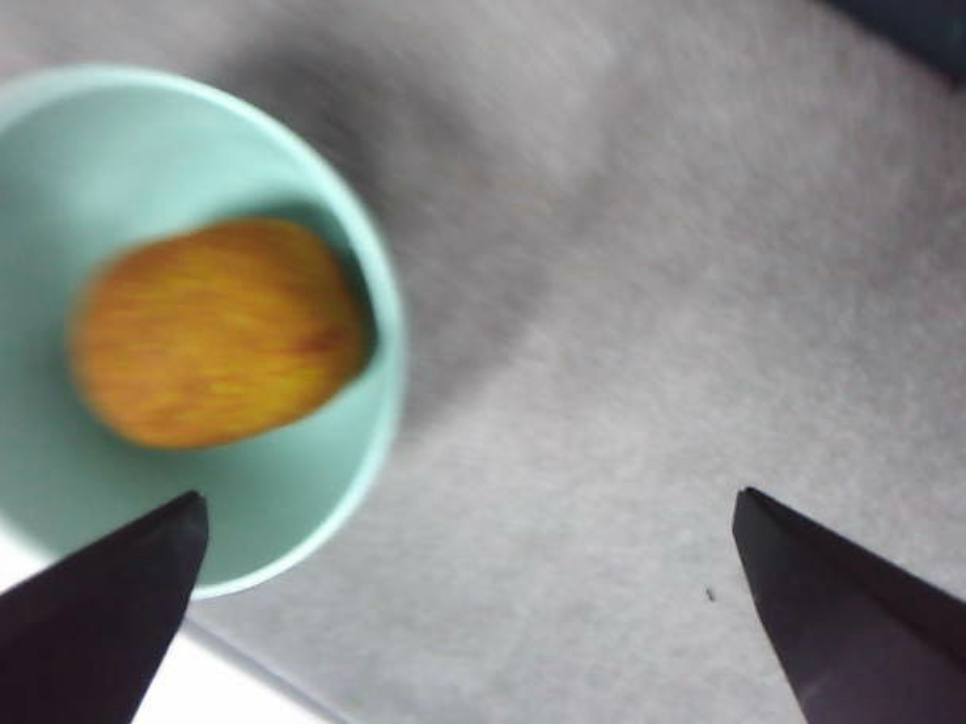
gripper cam: up or down to line up with the bowl at 85,161?
=> That's a move up.
How far left or right of the fingertips is the bowl at 85,161?
=> 0.095 m to the left, approximately.
How far does the hand have to reach forward to get level with the bowl at 85,161?
=> 0.076 m from the fingertips.
